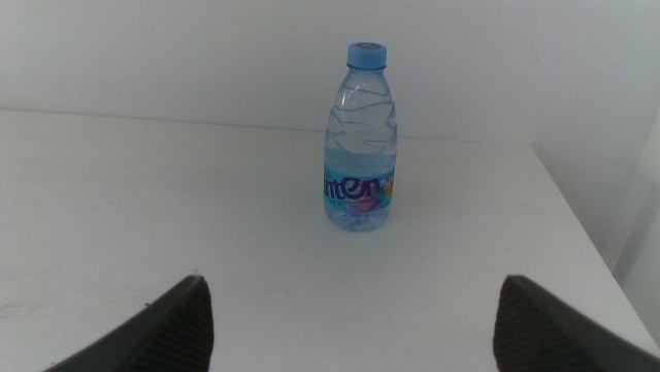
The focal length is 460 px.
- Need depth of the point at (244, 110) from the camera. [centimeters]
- Estimated at 63.6 cm.
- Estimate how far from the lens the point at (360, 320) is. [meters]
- 0.341 m, roughly.
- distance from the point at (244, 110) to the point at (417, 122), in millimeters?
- About 234 mm.
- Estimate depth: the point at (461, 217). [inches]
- About 18.5 in.
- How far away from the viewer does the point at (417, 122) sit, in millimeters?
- The point at (417, 122) sits about 625 mm away.
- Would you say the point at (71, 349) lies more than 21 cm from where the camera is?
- yep
